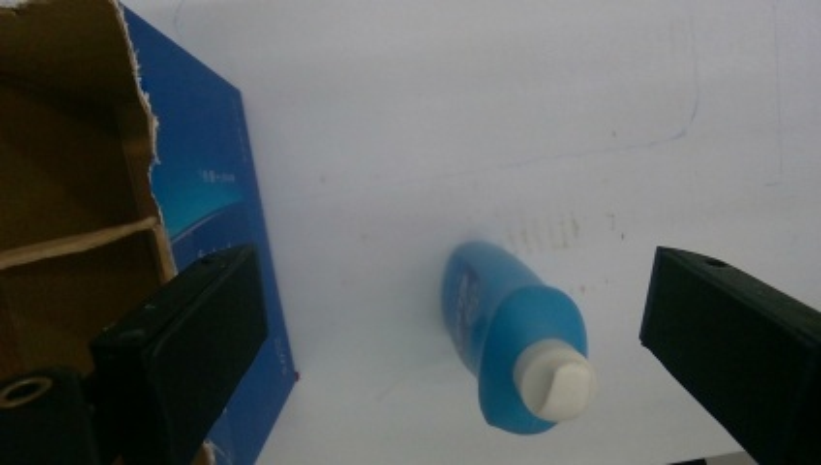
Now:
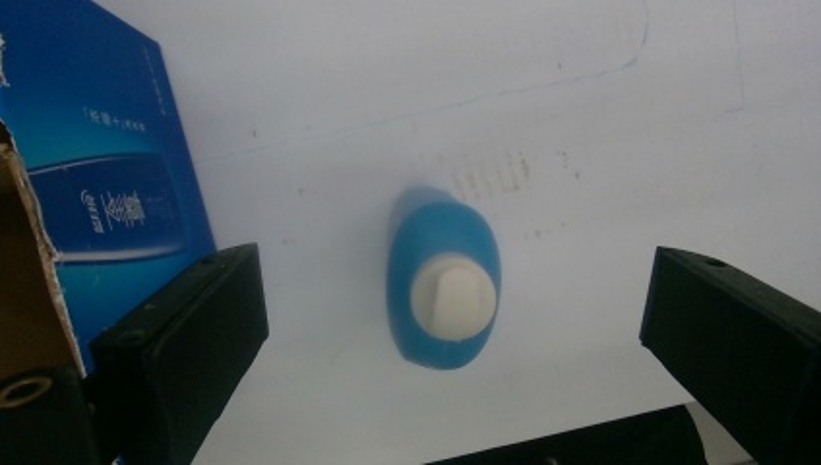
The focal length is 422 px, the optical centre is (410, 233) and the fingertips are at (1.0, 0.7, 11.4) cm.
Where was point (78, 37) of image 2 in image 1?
[195, 102]
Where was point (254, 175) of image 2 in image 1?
[320, 220]
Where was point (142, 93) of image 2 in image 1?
[231, 143]
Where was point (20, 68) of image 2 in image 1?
[166, 145]
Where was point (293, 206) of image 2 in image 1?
[355, 251]
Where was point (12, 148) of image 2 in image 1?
[159, 220]
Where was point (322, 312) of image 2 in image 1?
[374, 353]
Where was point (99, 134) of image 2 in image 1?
[208, 192]
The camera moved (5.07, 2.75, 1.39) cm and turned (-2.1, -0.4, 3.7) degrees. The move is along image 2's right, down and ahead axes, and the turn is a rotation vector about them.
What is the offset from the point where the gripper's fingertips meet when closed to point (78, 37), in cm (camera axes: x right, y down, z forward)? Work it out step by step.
Same point in image 1: (195, 102)
Lens distortion: small
Without the rotation = (195, 102) rotated by (2.1, 0.4, -3.7) degrees = (188, 100)
Disparity in x = 188 - 78 = 110 px
Pixels from centre = 188 - 410 = -222 px
Depth = (focal length * move right - pixels from centre * move ahead) / disparity = (422 * 5.07 - (-222) * 1.39) / 110 = (2139.54 - (-308.58)) / 110 = 2448.12 / 110 = 22.3 cm
Right of the camera ~ -17.8 cm
Down from the camera ~ -10.5 cm
From the fingertips = (right, down, depth) - fingertips = (-17.8, -10.5, 22.3) - (1.0, 0.7, 11.4) = (-18.8, -11.2, 10.9) cm
If I closed now, would that point be between the fingertips? no
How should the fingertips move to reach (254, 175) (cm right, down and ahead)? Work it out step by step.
Same point in image 1: (320, 220)
Lens distortion: small
Without the rotation = (320, 220) rotated by (2.1, 0.4, -3.7) degrees = (322, 210)
Disparity in x = 322 - 254 = 68 px
Pixels from centre = 322 - 410 = -88 px
Depth = (focal length * move right - pixels from centre * move ahead) / disparity = (422 * 5.07 - (-88) * 1.39) / 68 = (2139.54 - (-122.32)) / 68 = 2261.86 / 68 = 33.3 cm
Right of the camera = (x - centre x) * depth / focal length = (254 - 410) * 33.3 / 422 = -12.3 cm
Down from the camera = (y - centre y) * depth / focal length = (175 - 233) * 33.3 / 422 = -4.6 cm
From the fingertips = (right, down, depth) - fingertips = (-12.3, -4.6, 33.3) - (1.0, 0.7, 11.4) = (-13.3, -5.3, 21.9) cm
If I closed now, would that point be between the fingertips? no
